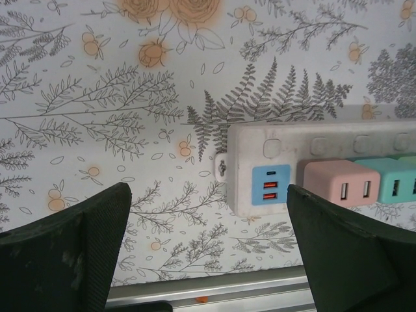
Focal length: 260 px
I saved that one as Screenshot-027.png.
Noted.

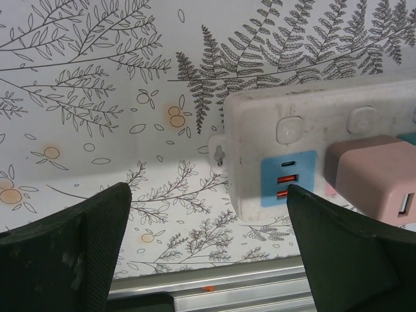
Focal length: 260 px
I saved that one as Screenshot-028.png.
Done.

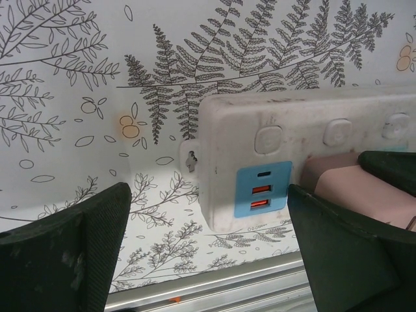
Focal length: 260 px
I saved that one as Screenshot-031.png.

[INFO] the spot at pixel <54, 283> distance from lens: 7.6 cm
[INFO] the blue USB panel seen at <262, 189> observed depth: 14.5 cm
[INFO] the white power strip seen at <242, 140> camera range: 12.6 cm
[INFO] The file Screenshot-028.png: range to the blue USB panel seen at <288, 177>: 15.0 cm
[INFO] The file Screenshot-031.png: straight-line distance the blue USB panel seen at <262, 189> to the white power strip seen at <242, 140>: 3.6 cm
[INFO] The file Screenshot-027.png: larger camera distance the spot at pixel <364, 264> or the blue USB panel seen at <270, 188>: The blue USB panel seen at <270, 188>
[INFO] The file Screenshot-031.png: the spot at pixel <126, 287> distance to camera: 19.4 cm
